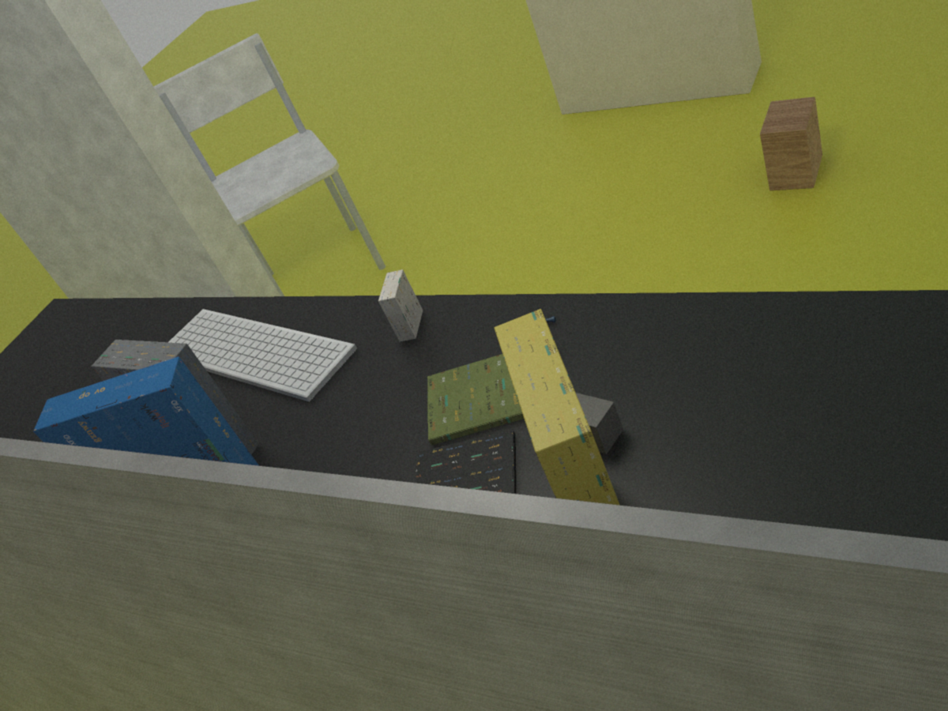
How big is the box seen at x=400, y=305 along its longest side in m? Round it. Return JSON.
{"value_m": 0.1}
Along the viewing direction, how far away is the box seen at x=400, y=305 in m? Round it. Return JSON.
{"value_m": 1.5}
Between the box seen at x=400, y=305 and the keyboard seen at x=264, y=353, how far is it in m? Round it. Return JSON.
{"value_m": 0.3}
